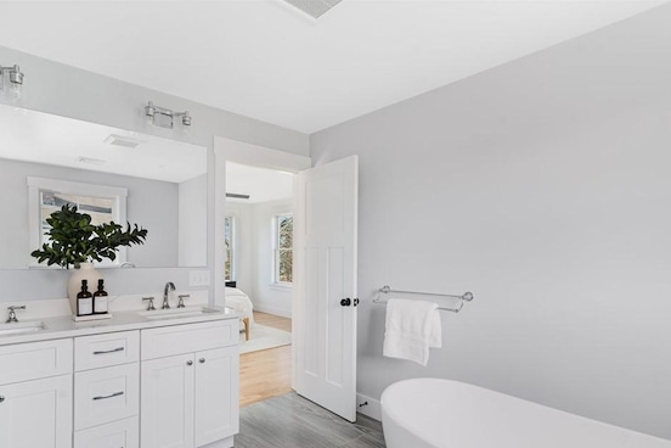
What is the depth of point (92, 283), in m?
2.195
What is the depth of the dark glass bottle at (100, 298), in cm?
217.3
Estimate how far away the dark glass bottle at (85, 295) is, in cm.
210.9
